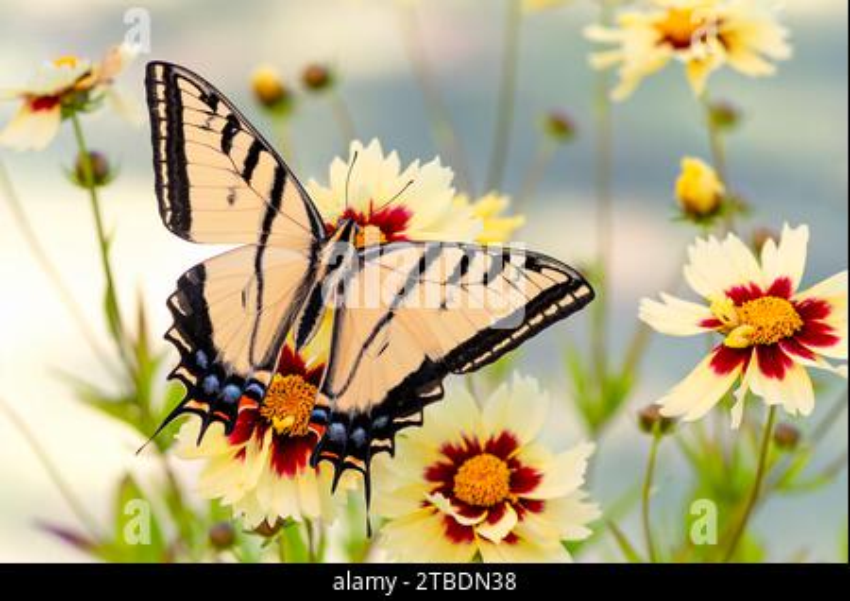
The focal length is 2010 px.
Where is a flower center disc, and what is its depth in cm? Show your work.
Pixel: (769, 320)
Opposite edges: (739, 314), (801, 324)
Span in the image = √((801 − 739)² + (324 − 314)²) = 63 px
Physical span ≈ 1.1 cm
Depth = focal length × physical span ÷ span in the image = 2010 × 1.1 ÷ 63 = 35.1 cm
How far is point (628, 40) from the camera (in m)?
0.43
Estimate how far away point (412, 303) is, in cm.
34.2
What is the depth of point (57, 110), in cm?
39.4
